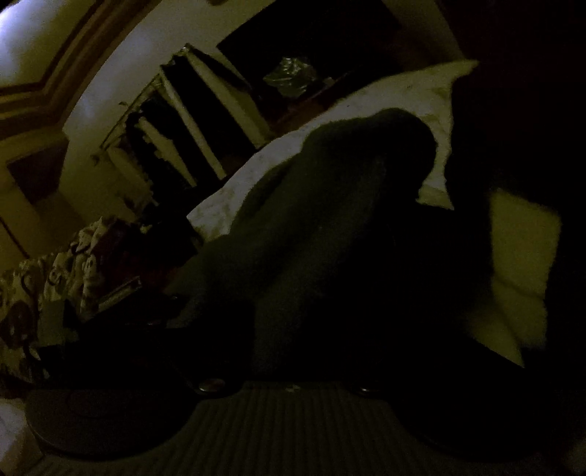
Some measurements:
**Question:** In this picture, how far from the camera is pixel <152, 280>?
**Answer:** 1.4 ft.

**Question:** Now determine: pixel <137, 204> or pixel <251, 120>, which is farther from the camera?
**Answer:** Pixel <137, 204>.

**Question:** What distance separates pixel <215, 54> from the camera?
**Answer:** 4.5 ft.

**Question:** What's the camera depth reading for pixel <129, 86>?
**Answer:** 4.7 ft.

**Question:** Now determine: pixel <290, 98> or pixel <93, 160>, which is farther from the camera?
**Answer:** Pixel <93, 160>.

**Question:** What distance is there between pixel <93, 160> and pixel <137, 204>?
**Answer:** 2.0 ft.

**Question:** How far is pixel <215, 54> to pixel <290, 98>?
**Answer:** 2.0 ft.

